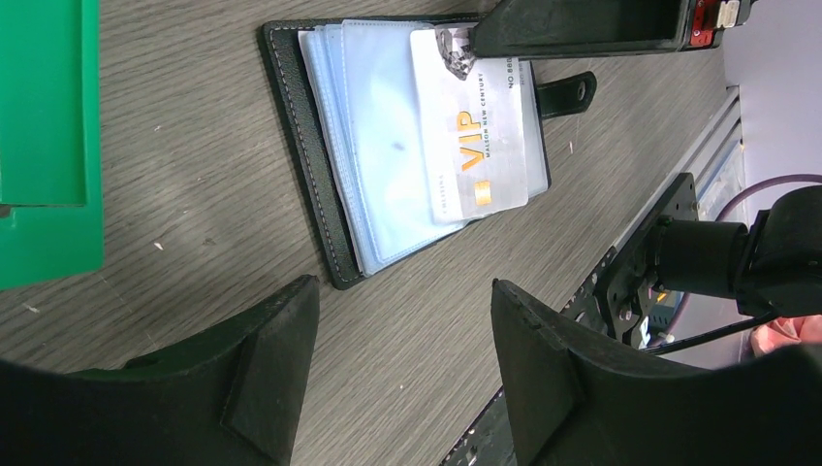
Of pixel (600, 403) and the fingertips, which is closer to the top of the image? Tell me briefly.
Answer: The fingertips are closer to the top edge than pixel (600, 403).
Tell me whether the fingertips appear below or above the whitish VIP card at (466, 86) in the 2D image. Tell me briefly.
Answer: The fingertips appear below the whitish VIP card at (466, 86) in the 2D image.
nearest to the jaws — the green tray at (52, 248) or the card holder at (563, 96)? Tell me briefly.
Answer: closer: the green tray
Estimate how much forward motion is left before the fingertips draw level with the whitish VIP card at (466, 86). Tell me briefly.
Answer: 97 mm or so.
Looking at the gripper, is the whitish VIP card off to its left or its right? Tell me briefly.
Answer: I'm going with right.
